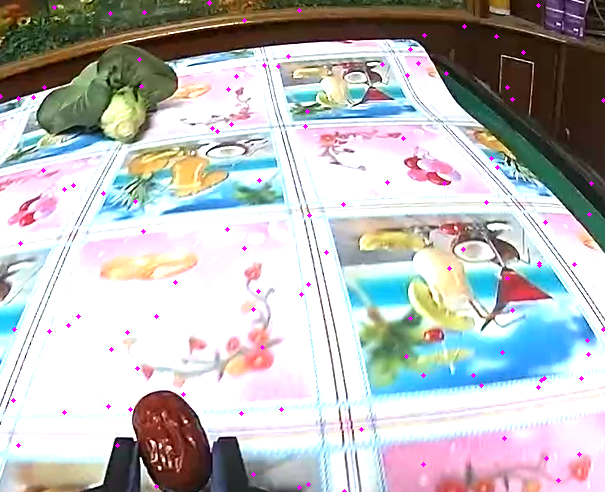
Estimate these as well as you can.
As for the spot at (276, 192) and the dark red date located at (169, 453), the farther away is the spot at (276, 192).
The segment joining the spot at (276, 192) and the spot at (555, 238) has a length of 7 inches.
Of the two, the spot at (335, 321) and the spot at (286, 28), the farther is the spot at (286, 28).
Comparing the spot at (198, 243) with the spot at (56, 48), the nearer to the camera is the spot at (198, 243).
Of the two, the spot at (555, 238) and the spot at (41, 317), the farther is the spot at (555, 238).
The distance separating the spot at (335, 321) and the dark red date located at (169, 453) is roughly 5 inches.
